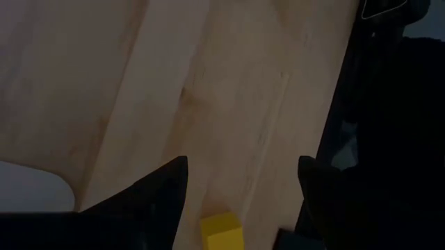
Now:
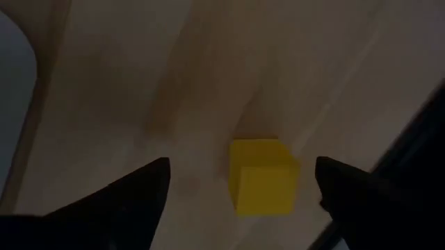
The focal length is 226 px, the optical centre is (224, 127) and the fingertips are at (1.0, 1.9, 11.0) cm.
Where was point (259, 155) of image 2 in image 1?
[218, 226]
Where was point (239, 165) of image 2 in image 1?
[206, 235]
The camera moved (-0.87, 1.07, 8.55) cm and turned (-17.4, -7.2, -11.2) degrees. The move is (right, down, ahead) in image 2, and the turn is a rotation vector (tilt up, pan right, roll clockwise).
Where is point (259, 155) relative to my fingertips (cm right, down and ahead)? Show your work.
Same point in image 1: (218, 226)
Lens distortion: small
With the camera's turn undone = (218, 226) rotated by (17.4, 7.2, 11.2) degrees = (235, 152)
Shift in x = 235 - 259 = -24 px
Pixels from centre = 235 - 224 = 11 px
Depth = (focal length * move right - pixels from centre * move ahead) / shift = (226 * (-0.87) - 11 * 8.55) / (-24) = (-196.62 - 94.05) / (-24) = -290.67 / (-24) = 12.1 cm
Right of the camera = (x - centre x) * depth / focal length = (259 - 224) * 12.1 / 226 = 1.9 cm
Down from the camera = (y - centre y) * depth / focal length = (155 - 127) * 12.1 / 226 = 1.5 cm
From the fingertips = (right, down, depth) - fingertips = (1.9, 1.5, 12.1) - (1.0, 1.9, 11.0) = (0.9, -0.4, 1.1) cm
Between the fingers? maybe
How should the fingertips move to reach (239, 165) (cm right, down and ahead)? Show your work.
Same point in image 1: (206, 235)
Lens distortion: small, but the parallax is too slight for a reliable depth
Depth by eye: about 10.7 cm
Right of the camera = (x - centre x) * depth / focal length = (239 - 224) * 10.7 / 226 = 0.7 cm
Down from the camera = (y - centre y) * depth / focal length = (165 - 127) * 10.7 / 226 = 1.8 cm
From the fingertips = (right, down, depth) - fingertips = (0.7, 1.8, 10.7) - (1.0, 1.9, 11.0) = (-0.3, -0.1, -0.3) cm
Between the fingers? yes
